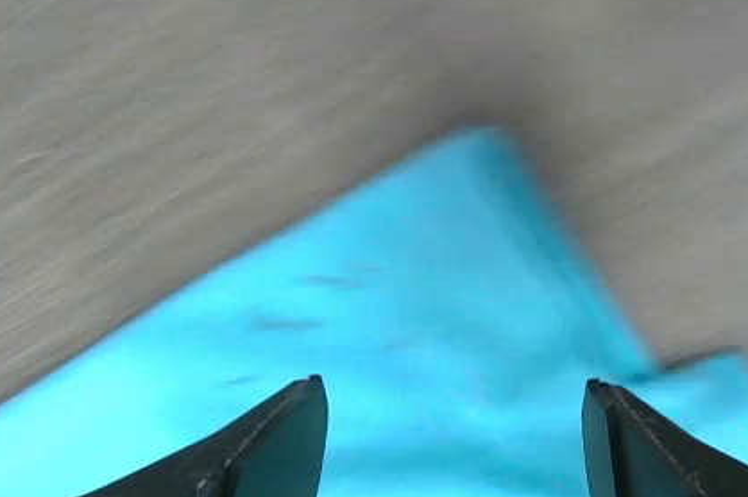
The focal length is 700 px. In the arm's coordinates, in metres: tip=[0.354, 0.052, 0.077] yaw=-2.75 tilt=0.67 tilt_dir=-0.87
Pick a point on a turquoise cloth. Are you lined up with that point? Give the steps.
Turquoise cloth: at (455, 324)
Spot straight below the gripper: (507, 329)
Gap right in the image ≈ -0.016 m
Gap up in the image ≈ 0.001 m
Image right, in the arm's axes = (cos(yaw), sin(yaw)) = (cos(-2.75), sin(-2.75)) = (-0.924, -0.382)
Image up, in the arm's axes = (-sin(yaw), cos(yaw)) = (0.382, -0.924)
Move = gap right × image right + gap up × image up = -0.016 × (-0.924, -0.382) + 0.001 × (0.382, -0.924) = (0.015, 0.005) m
Target = tip + move = (0.354, 0.052) + (0.015, 0.005) = (0.369, 0.057) m
Distance to move = √(0.015² + 0.005²) = 0.016 m
Lined up (within 0.02 m)? 0.016 < 0.02, so yes
